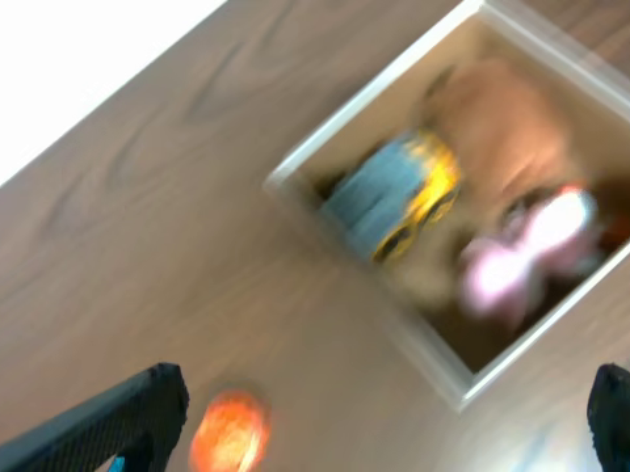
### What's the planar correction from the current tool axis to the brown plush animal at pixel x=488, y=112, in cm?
Right by 7.3 centimeters / up by 2.2 centimeters.

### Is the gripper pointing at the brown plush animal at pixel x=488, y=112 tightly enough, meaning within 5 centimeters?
Nope.

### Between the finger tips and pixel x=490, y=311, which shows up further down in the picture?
The finger tips.

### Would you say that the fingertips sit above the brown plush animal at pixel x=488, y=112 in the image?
Nope.

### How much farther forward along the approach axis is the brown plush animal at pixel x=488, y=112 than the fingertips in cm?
Around 22.1 centimeters.

